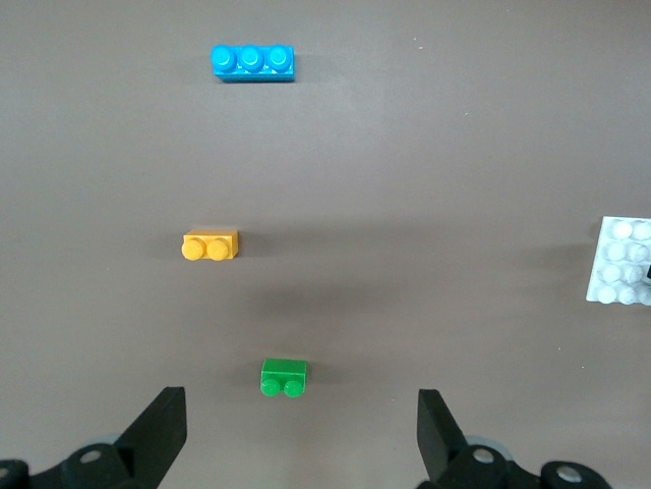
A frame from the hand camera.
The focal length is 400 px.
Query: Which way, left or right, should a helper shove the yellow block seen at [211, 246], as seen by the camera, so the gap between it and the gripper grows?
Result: Left.
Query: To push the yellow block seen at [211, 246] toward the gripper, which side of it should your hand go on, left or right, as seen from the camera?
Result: Left.
